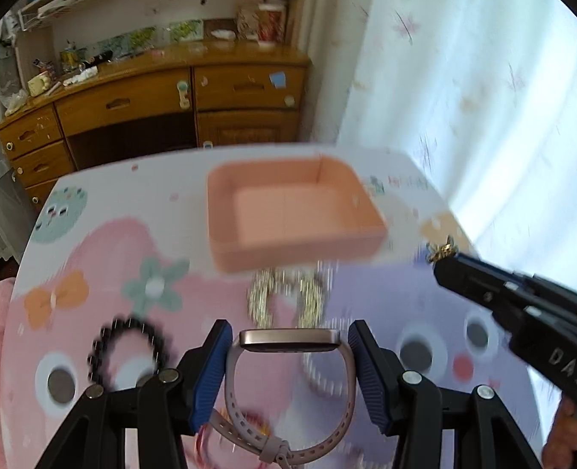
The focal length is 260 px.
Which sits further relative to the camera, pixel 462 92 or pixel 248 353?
pixel 462 92

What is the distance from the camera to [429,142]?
0.41 meters

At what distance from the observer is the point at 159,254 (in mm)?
262

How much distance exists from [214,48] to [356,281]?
0.89 m

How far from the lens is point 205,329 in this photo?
8.59 inches

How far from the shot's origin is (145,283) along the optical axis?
0.24m

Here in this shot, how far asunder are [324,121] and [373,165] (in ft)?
0.99

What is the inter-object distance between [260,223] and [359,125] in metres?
0.34

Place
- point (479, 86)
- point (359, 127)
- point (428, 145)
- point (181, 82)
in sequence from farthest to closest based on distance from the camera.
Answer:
point (181, 82) → point (359, 127) → point (428, 145) → point (479, 86)

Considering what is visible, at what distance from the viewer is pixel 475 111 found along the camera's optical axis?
27.7cm

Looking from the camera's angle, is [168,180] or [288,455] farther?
[168,180]

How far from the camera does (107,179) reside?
334mm

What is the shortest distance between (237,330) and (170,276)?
3.59 inches

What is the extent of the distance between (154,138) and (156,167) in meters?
0.89

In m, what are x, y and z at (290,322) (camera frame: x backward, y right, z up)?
(-0.233, 0.002, -0.081)

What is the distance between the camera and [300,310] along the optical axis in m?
0.24

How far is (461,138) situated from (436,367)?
0.33m

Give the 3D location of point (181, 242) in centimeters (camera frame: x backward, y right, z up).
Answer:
(-27.7, -12.0, -0.7)

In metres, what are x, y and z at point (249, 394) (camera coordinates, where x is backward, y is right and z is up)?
(-0.186, -0.033, -0.131)

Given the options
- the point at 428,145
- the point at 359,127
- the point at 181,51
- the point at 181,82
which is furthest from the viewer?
the point at 181,51

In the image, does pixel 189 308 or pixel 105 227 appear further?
pixel 105 227

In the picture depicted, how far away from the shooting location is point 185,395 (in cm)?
6.7

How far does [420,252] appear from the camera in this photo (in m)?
0.31
